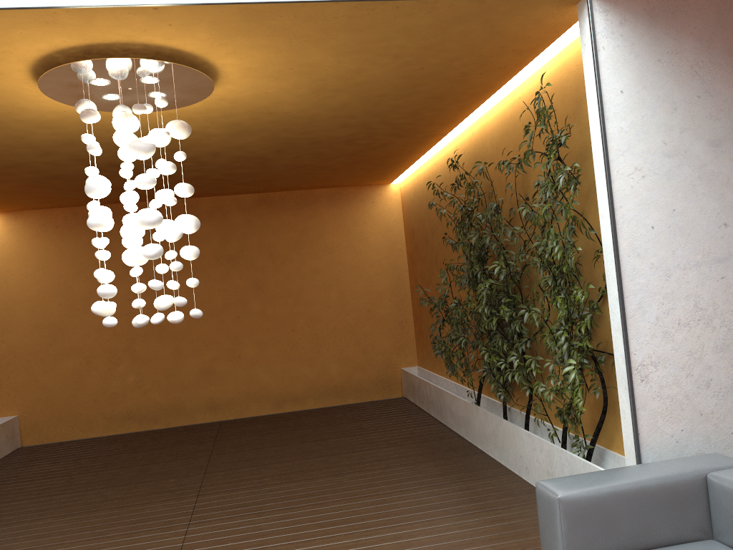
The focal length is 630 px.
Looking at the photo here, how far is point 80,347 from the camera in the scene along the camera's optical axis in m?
8.22

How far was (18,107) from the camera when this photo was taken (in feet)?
13.8

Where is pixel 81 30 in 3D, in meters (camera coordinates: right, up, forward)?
(-1.42, 1.22, 3.17)

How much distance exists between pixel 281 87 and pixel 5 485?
480cm

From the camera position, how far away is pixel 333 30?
3474mm

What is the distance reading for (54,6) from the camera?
2876 millimetres

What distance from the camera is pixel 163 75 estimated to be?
3.70 metres

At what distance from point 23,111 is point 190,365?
4.74 metres

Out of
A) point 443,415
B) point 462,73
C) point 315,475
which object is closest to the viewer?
point 462,73

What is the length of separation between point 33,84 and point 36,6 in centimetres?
110

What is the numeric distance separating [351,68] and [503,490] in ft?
10.3

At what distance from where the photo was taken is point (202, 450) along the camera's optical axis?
6.84m

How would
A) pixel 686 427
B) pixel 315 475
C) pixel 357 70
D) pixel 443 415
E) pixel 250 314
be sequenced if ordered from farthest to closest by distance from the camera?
1. pixel 250 314
2. pixel 443 415
3. pixel 315 475
4. pixel 357 70
5. pixel 686 427

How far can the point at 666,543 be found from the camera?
2.66 meters

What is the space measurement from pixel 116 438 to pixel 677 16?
742cm

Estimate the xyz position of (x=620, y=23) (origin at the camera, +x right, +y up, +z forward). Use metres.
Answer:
(1.34, 1.33, 3.35)

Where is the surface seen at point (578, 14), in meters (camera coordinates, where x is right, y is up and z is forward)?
(1.15, 1.41, 3.45)

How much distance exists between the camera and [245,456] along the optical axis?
637 cm

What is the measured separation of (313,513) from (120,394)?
4.69 m

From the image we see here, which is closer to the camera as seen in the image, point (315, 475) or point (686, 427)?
point (686, 427)

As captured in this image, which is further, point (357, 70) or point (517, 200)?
point (517, 200)

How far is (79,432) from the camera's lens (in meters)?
8.18

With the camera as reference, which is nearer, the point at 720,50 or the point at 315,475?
the point at 720,50
